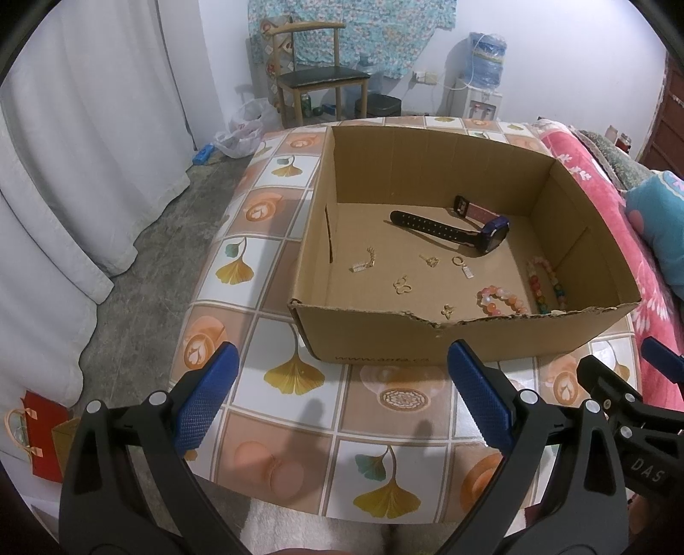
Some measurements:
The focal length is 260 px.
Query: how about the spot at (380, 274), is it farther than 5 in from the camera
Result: Yep
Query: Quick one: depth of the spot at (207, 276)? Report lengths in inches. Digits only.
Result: 11.2
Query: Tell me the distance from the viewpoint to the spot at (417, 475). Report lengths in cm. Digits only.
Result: 16.0
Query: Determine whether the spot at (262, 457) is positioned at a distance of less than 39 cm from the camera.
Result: Yep
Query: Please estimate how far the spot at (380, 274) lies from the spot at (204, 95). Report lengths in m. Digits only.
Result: 1.554
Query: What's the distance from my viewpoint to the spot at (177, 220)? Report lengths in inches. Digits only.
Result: 40.8
